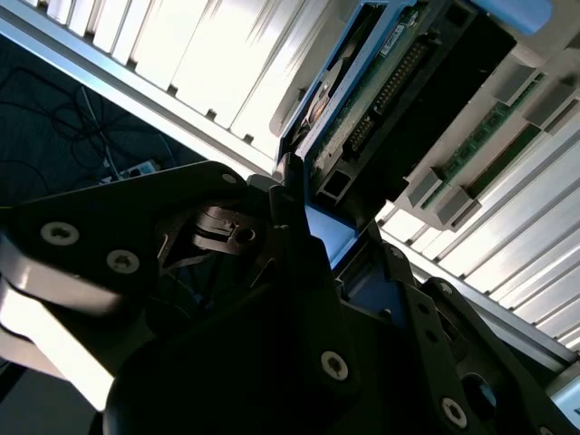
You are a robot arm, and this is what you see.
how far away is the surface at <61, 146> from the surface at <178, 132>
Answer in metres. 1.154 m
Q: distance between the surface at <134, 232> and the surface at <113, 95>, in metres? 0.301 m
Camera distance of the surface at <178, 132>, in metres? 0.339 m
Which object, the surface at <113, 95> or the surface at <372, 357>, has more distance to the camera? the surface at <113, 95>
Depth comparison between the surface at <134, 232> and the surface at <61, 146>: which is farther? the surface at <61, 146>
